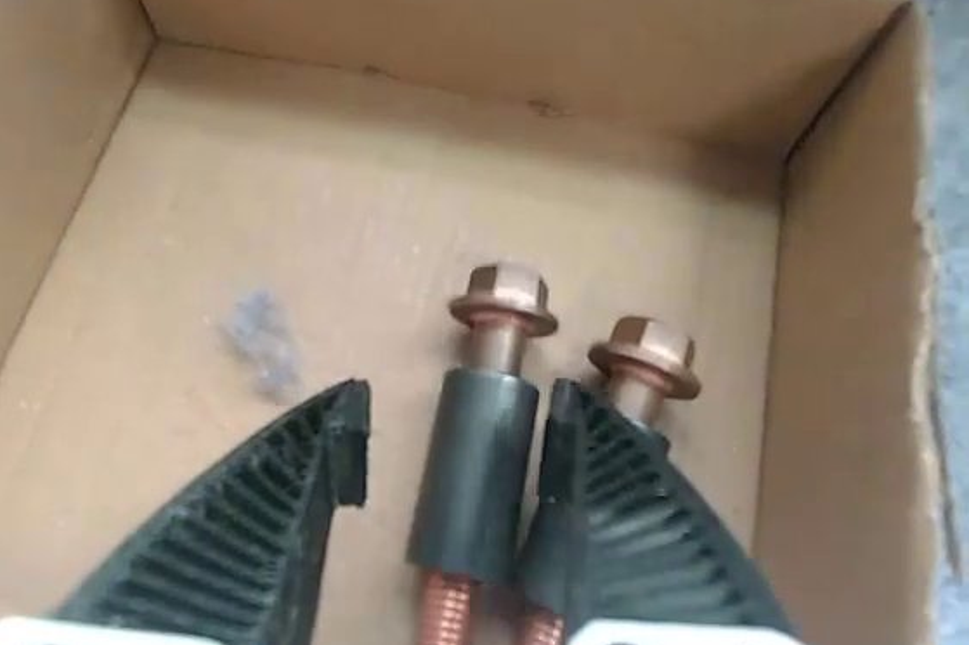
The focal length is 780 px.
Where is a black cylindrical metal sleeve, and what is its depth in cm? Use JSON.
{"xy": [474, 479], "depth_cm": 13.1}
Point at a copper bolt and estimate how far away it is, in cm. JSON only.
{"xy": [647, 356], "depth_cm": 13.5}
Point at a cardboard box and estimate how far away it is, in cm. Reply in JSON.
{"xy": [227, 78], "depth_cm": 18.1}
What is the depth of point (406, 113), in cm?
17.7
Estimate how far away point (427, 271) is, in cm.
16.3
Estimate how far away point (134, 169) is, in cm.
17.3
